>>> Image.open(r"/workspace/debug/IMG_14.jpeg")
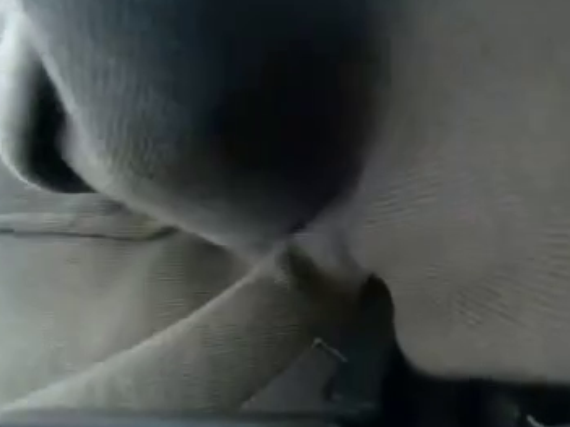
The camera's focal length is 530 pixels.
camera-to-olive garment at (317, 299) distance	10.7 cm
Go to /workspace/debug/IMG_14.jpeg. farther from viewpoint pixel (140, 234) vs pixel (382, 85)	Pixel (140, 234)
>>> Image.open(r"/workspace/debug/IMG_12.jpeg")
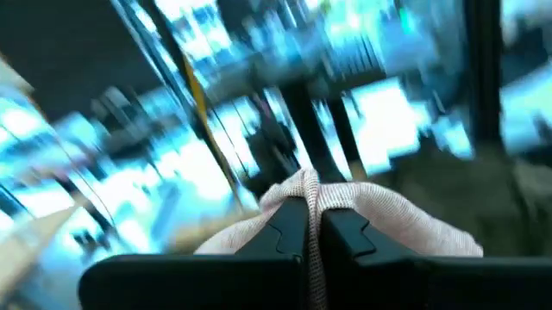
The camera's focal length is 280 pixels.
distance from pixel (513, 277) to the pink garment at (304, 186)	6.9 cm
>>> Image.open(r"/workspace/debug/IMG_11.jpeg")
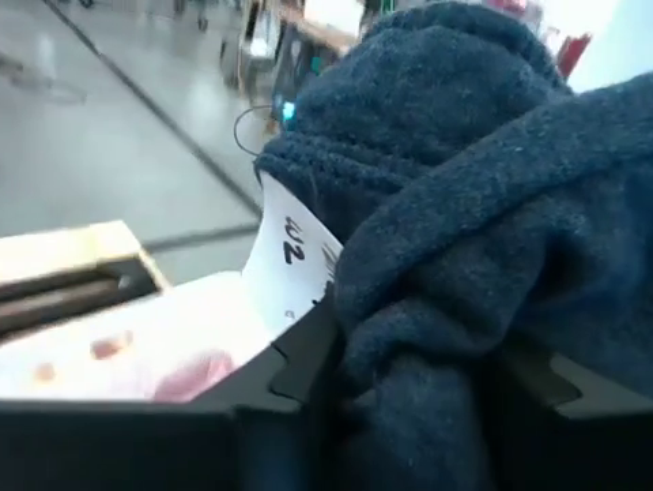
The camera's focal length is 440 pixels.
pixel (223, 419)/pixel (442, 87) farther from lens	Pixel (442, 87)
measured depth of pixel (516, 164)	7.1 cm
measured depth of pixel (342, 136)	10.2 cm
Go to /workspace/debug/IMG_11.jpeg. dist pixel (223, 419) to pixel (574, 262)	6.6 cm
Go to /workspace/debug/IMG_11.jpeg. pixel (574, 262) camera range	7.4 cm
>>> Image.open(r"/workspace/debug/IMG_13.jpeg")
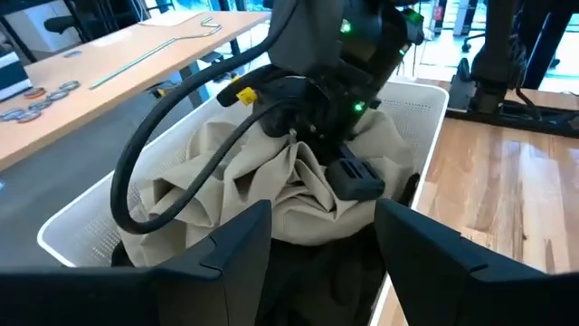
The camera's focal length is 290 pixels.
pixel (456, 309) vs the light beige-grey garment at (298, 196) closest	Pixel (456, 309)
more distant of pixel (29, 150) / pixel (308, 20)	Pixel (29, 150)
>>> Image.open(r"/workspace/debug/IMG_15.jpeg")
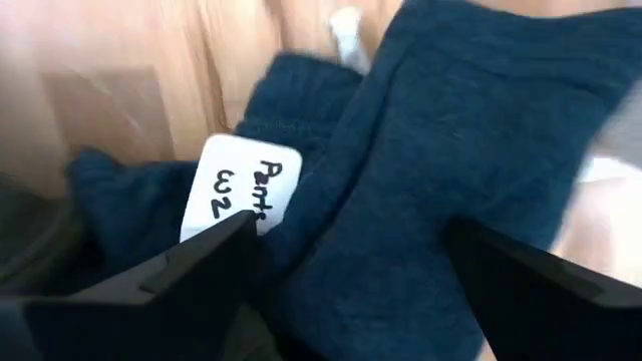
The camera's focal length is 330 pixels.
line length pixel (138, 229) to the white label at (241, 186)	4.4 cm
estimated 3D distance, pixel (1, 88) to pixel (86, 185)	5.7 cm
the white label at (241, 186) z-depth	11.0 cm
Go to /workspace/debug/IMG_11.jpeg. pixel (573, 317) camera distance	8.3 cm
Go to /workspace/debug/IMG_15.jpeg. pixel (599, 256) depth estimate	20.6 cm
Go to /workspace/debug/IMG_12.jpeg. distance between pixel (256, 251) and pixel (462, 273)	3.9 cm
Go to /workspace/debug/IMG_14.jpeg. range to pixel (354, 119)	8.3 cm
